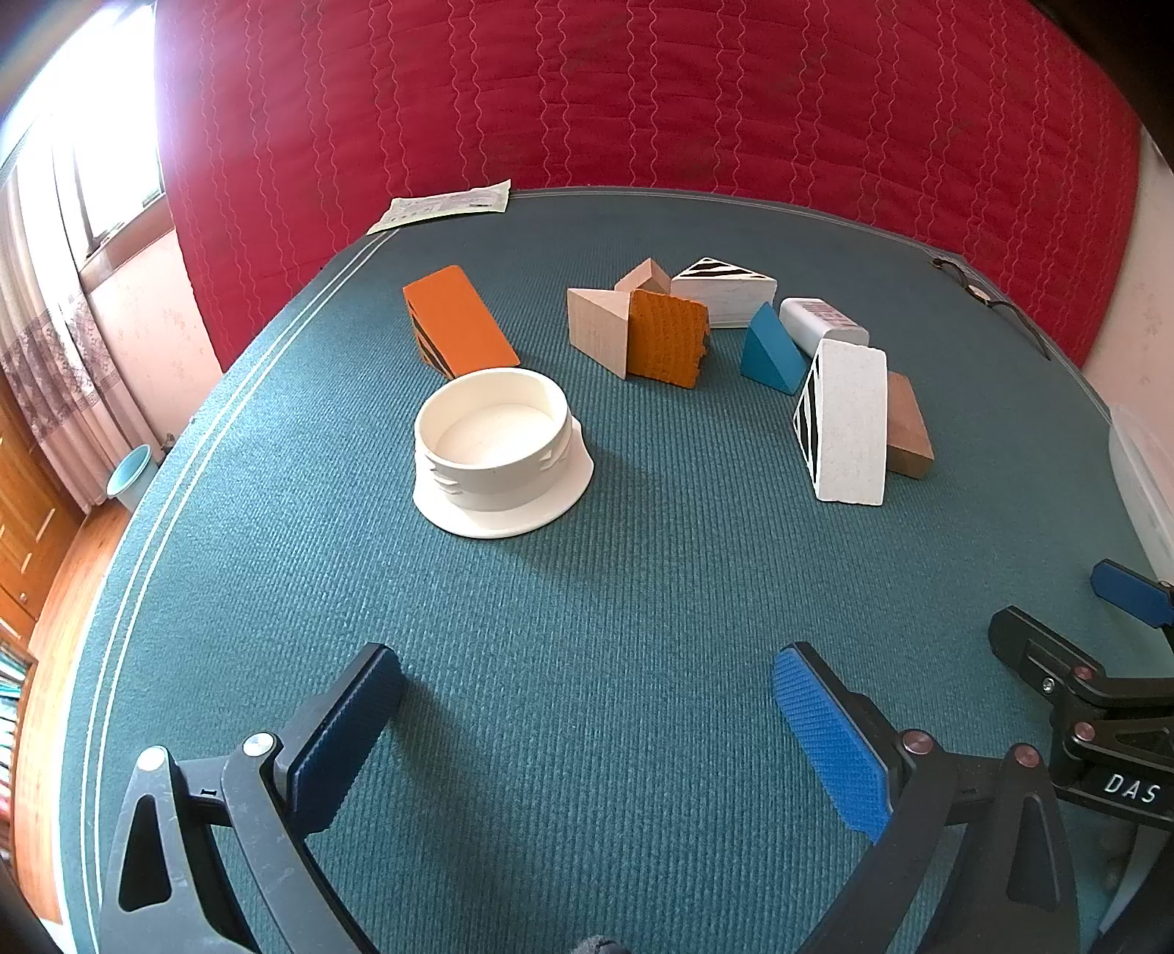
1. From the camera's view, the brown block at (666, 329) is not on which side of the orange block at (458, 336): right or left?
left
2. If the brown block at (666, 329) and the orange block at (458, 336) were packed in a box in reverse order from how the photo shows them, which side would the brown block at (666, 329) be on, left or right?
left
